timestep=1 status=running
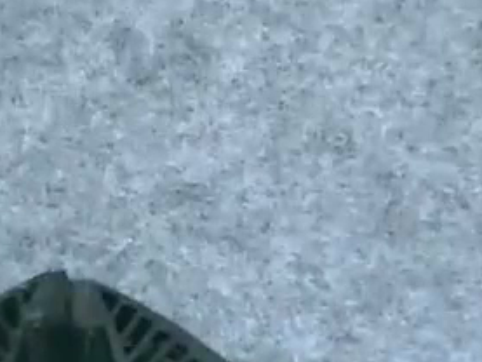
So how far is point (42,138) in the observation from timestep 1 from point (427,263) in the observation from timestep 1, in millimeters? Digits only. 72
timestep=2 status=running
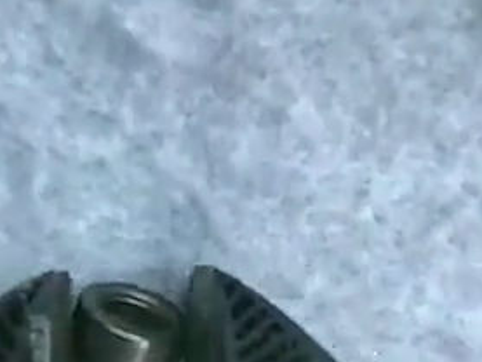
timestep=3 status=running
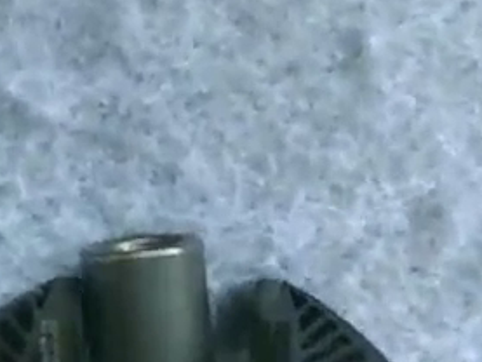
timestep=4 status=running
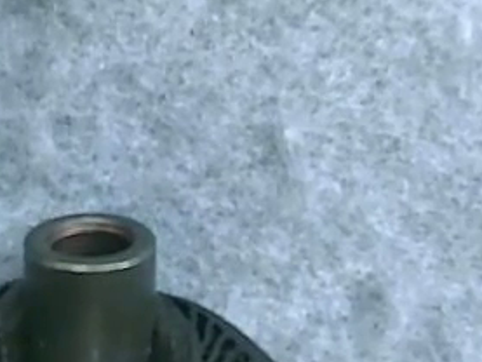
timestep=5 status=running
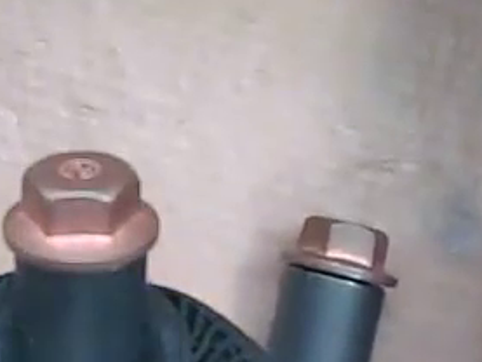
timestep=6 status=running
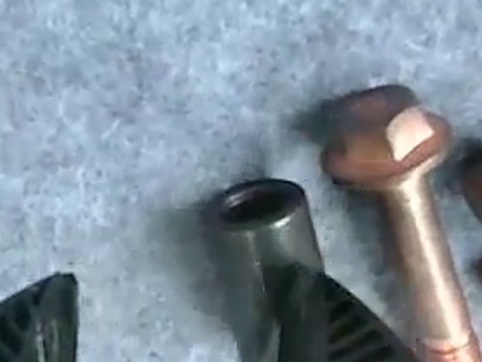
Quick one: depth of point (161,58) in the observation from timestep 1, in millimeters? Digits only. 146
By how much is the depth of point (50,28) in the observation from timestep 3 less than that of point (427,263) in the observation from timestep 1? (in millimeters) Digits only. 21
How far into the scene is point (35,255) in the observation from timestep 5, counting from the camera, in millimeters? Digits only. 103
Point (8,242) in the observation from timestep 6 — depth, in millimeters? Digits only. 143
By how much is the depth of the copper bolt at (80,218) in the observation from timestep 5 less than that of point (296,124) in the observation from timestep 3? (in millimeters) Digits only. 24
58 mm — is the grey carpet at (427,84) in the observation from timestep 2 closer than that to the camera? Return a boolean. False
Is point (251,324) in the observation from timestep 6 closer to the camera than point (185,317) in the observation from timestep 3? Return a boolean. False
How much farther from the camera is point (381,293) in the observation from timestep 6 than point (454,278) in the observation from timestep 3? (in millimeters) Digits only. 30
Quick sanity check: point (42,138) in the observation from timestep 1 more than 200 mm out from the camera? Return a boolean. False
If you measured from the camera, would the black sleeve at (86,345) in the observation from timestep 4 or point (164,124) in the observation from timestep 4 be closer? black sleeve at (86,345) in the observation from timestep 4
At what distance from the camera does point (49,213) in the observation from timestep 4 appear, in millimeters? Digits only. 130
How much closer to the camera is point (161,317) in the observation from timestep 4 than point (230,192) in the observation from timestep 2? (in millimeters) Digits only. 22
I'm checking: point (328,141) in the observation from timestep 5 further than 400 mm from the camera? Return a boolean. False
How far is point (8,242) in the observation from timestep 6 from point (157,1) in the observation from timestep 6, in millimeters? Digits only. 52
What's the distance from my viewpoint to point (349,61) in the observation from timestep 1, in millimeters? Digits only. 145
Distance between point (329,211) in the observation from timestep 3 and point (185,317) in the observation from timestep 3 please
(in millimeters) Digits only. 33
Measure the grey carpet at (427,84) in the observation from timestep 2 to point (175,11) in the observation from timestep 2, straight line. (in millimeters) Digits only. 43
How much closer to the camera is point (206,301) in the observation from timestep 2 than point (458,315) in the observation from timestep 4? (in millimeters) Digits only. 22
